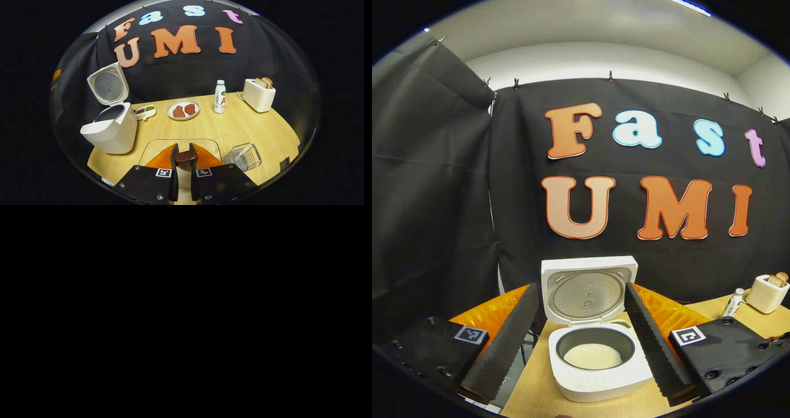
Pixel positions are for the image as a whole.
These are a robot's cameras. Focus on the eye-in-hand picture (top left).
Tell me the distance from the viewpoint to the plate at <168, 110>. Give it in centimeters. -> 55.4 centimeters
Tell me the distance from the viewpoint to the tabletop at <241, 128>. Give it in centimeters. -> 32.9 centimeters
Tell me the distance from the viewpoint to the wooden spoon at <185, 157>. Give it in centimeters. -> 8.2 centimeters
Tell me the distance from the viewpoint to the rice cooker at <109, 134>. Give it in centimeters. -> 21.3 centimeters
Tell me the distance from the viewpoint to the toaster at <257, 95>. Give it in centimeters. -> 36.0 centimeters
Tell me the distance from the viewpoint to the point at <222, 117>. Give it in centimeters. -> 43.1 centimeters
So is the small divided dish at <145, 111> further from the camera than 90 centimeters, would you say? -> Nope
